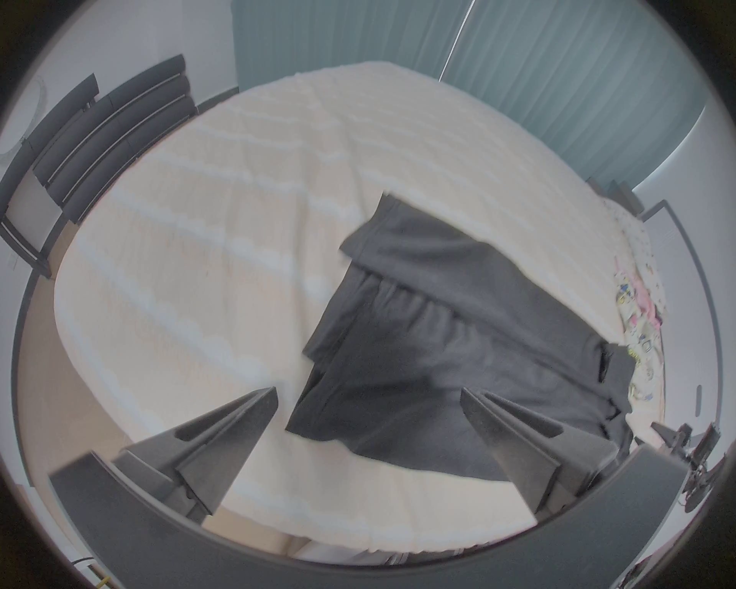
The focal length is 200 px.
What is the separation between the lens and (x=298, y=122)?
227mm

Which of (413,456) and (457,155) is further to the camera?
(457,155)

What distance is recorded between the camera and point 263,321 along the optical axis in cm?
12.7

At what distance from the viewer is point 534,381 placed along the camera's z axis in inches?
6.03

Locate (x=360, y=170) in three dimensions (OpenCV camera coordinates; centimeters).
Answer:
(-0.7, -13.8, 20.2)

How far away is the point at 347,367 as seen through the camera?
120 millimetres

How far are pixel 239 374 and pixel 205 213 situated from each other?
0.15 meters

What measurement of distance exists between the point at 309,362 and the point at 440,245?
5.62 inches

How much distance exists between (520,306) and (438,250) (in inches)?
4.43

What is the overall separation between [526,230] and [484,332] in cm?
20.0

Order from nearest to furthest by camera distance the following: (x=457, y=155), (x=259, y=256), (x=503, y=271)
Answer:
(x=259, y=256) → (x=503, y=271) → (x=457, y=155)

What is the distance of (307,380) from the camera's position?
0.393ft

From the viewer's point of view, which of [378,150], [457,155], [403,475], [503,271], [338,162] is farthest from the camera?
[457,155]

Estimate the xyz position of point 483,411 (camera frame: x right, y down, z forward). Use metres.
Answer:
(0.049, 0.049, 0.068)

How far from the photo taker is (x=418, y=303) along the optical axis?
157 mm

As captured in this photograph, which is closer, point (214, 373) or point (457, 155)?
point (214, 373)

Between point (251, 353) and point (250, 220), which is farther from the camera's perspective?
point (250, 220)

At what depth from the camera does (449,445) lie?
11.9 centimetres

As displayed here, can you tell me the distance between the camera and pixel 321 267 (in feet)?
0.49

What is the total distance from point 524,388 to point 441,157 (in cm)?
32.1

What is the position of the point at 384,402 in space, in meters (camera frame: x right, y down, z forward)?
(0.012, 0.071, 0.120)

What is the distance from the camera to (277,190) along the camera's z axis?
0.564 feet

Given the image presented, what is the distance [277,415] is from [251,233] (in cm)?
14.1
